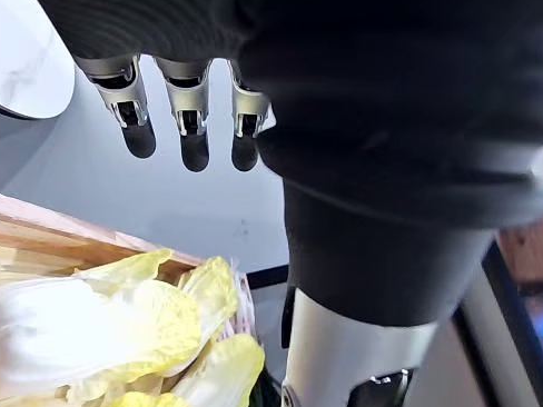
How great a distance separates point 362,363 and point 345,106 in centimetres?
8.8

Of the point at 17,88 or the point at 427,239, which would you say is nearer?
the point at 427,239

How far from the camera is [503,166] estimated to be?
0.06 m

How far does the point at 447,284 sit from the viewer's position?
7.8 centimetres

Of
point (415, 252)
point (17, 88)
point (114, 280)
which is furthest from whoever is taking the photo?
point (17, 88)

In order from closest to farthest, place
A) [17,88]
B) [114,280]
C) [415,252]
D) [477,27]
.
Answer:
[477,27], [415,252], [114,280], [17,88]

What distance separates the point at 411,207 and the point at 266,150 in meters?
0.03

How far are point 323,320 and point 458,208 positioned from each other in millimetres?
55

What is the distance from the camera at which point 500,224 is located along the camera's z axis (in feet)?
0.22

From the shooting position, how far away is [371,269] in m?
0.08

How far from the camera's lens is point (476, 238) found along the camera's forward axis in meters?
0.07

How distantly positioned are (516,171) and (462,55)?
0.090 ft

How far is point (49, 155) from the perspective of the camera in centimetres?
93.7

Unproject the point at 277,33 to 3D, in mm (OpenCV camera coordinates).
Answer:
(1, -31, 62)

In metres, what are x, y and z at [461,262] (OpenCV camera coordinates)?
(0.041, 0.013, 0.074)

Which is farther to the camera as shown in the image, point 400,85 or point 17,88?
point 17,88

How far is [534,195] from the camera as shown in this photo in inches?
2.60

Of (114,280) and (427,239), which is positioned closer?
(427,239)

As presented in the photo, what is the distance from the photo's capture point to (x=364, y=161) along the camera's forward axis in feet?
0.21

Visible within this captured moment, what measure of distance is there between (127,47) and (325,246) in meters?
0.07

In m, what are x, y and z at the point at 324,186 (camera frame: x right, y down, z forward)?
(0.010, -0.003, 0.068)

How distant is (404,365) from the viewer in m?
0.11

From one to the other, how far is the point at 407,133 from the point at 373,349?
0.07m
